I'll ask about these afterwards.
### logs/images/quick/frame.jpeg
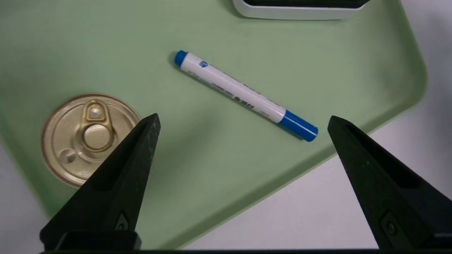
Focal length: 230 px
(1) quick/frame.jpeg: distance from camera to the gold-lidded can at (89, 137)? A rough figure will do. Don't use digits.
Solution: Sixteen centimetres.
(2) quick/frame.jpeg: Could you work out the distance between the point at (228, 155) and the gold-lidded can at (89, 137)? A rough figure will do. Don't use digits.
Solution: Eleven centimetres.
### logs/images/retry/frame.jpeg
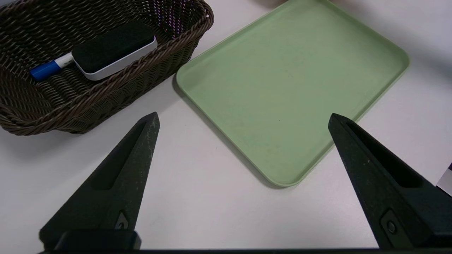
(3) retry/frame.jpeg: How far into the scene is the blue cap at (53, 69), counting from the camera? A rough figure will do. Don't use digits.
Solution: Thirty-six centimetres.
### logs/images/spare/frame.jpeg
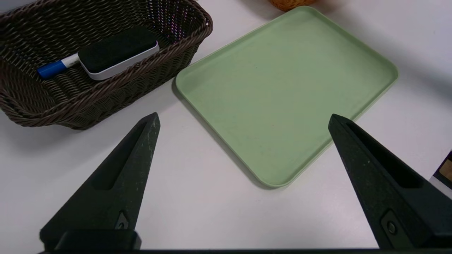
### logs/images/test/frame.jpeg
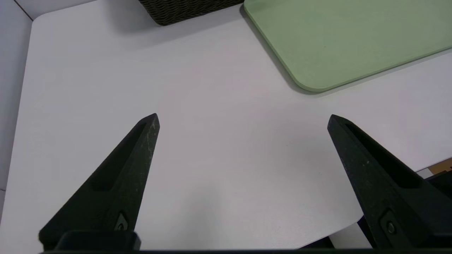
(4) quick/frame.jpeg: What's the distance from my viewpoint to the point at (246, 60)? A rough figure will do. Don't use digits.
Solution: Twenty-one centimetres.
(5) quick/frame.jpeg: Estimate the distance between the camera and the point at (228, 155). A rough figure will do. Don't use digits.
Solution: Twenty-one centimetres.
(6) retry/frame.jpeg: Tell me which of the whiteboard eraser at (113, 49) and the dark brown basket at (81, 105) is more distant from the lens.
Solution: The whiteboard eraser.
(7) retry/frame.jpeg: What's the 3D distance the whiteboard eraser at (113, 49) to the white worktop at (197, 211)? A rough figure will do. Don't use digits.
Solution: Twenty-eight centimetres.
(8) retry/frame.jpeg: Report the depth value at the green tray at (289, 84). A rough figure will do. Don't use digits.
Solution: Forty centimetres.
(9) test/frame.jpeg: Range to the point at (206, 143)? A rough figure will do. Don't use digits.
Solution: Thirty-one centimetres.
